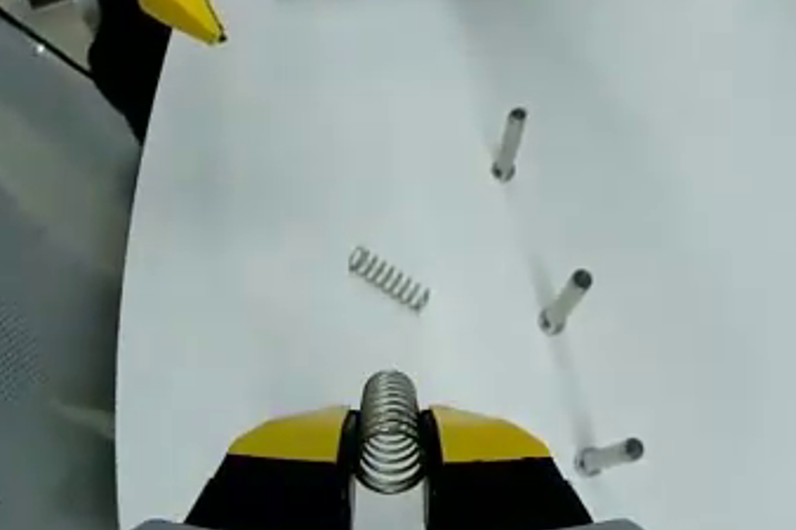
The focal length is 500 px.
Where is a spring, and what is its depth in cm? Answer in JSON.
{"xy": [373, 267], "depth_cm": 29.5}
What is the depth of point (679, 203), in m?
0.316
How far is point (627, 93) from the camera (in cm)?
38.2
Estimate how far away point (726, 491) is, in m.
0.199
